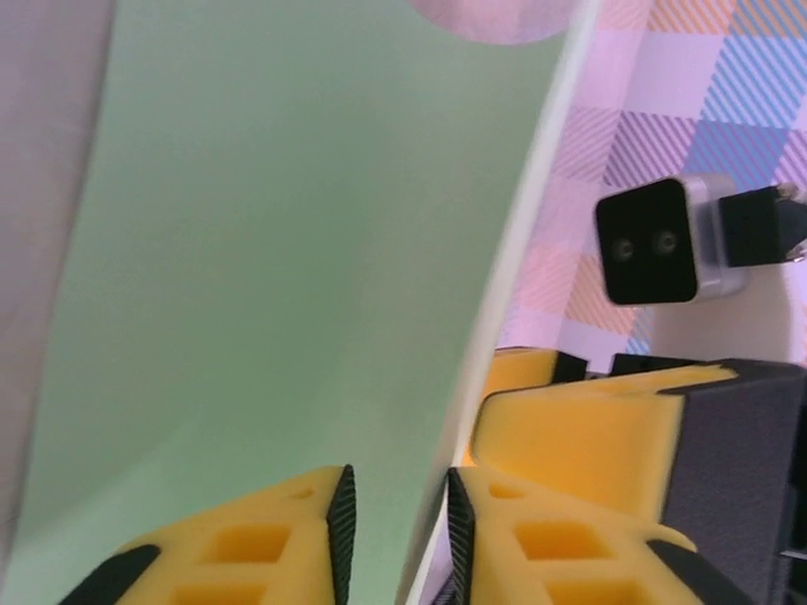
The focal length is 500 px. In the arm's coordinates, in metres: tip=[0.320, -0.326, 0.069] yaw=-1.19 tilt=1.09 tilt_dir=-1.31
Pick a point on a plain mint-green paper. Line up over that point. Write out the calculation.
Plain mint-green paper: at (281, 371)
Where the gripper would land: (228, 415)
Error right in the image ≈ 0.016 m
Error up in the image ≈ 0.001 m
Image right, in the arm's axes = (cos(yaw), sin(yaw)) = (cos(-1.19), sin(-1.19)) = (0.372, -0.928)
Image up, in the arm's axes = (-sin(yaw), cos(yaw)) = (0.928, 0.372)
Move = error right · image right + error up · image up = 0.016 · (0.372, -0.928) + 0.001 · (0.928, 0.372) = (0.007, -0.014) m
New position = tip + move = (0.320, -0.326) + (0.007, -0.014) = (0.327, -0.340) m
Length of the move = √(0.007² + (-0.014)²) = 0.016 m
Lined up to begin with (within 0.02 m)? 0.016 < 0.02, so yes
